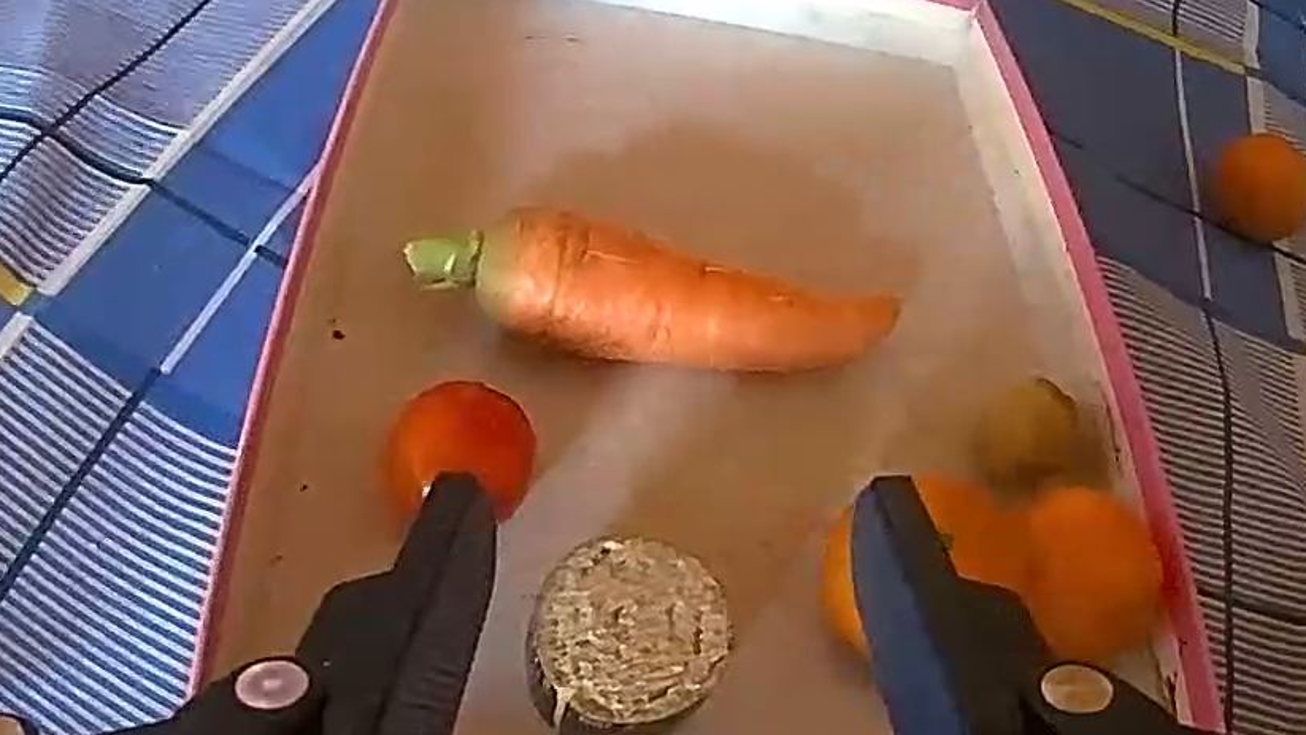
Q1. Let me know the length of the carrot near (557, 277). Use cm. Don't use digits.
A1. ten centimetres

